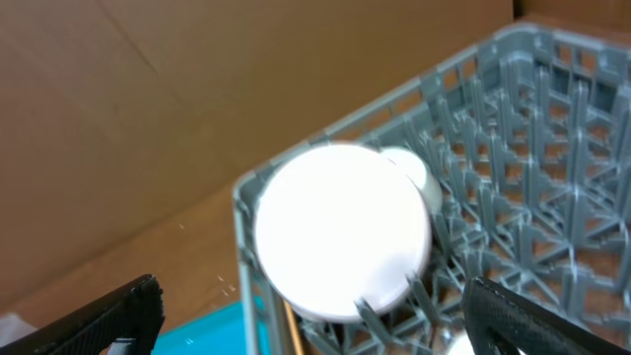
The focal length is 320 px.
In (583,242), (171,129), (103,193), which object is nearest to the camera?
(583,242)

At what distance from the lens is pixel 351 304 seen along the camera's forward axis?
12.13 inches

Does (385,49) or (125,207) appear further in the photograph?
(125,207)

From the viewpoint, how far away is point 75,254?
2.402 feet

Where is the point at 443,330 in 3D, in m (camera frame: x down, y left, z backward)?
(0.154, -0.130, -0.317)

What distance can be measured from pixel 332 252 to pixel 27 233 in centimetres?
72.5

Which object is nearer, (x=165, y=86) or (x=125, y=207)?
(x=165, y=86)

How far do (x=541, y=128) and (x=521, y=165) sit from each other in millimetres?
66

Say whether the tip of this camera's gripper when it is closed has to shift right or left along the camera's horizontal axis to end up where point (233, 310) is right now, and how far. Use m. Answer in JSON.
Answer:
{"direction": "left", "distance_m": 0.110}

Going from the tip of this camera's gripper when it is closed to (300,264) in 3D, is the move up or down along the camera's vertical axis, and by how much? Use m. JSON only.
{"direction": "down", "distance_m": 0.052}

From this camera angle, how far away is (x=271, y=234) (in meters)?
0.310

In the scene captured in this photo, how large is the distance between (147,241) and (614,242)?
76.2cm

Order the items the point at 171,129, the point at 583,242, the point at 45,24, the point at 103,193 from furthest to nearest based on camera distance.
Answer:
the point at 103,193
the point at 171,129
the point at 45,24
the point at 583,242

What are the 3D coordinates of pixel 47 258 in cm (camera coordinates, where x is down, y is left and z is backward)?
(18.8, 60.3, -72.2)

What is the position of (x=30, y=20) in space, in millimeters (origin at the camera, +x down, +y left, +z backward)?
(-234, 423, -476)

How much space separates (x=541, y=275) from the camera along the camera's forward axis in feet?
1.015

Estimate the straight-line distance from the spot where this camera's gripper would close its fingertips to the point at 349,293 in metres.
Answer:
0.231

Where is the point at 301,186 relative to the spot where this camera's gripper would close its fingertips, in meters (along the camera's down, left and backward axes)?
(-0.025, 0.011, -0.218)

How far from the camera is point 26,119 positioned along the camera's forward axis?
1.805 feet

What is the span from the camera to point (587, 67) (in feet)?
1.252

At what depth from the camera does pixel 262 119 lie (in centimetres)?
64.8

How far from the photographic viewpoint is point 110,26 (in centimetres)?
50.3

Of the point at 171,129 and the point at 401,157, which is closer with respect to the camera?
the point at 401,157

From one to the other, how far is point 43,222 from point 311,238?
2.191 ft

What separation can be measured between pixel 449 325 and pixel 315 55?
48.9 centimetres

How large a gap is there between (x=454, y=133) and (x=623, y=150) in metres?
0.183

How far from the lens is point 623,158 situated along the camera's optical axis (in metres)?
0.338
